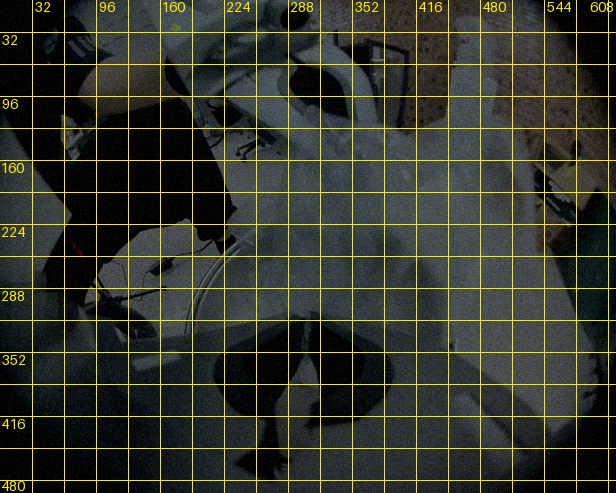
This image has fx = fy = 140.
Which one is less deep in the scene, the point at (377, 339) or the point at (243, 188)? The point at (377, 339), it seems.
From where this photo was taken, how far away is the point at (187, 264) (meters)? Estimated at 0.522 metres.
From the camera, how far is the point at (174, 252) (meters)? Depth: 0.568 metres.
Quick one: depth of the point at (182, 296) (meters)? Close to 0.427 metres.
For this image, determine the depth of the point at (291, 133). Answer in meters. Around 0.068 metres.
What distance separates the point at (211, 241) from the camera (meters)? Maybe 0.597 metres.
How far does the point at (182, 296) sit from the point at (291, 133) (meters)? It comes to 0.647 metres.
